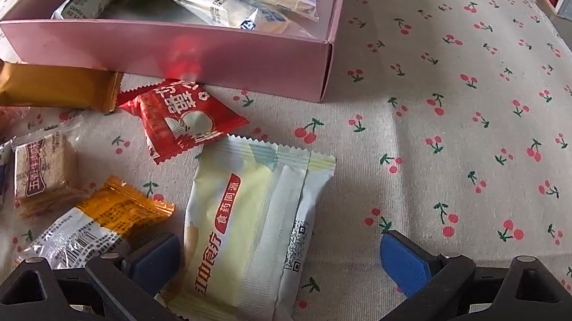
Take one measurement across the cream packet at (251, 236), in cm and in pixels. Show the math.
Actual size ~ 5.4 cm
Edges: (185, 220), (306, 250)
Size in pixels = sqrt((306 - 185)**2 + (250 - 220)**2) = 125 px
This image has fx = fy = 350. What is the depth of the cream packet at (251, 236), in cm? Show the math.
Distance = focal length * actual size / size in pixels = 350 * 5.4 / 125 = 15.1 cm
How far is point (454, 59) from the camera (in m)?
0.227
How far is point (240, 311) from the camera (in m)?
0.125
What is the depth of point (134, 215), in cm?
14.7
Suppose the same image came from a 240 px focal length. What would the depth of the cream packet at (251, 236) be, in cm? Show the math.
Distance = focal length * actual size / size in pixels = 240 * 5.4 / 125 = 10.4 cm
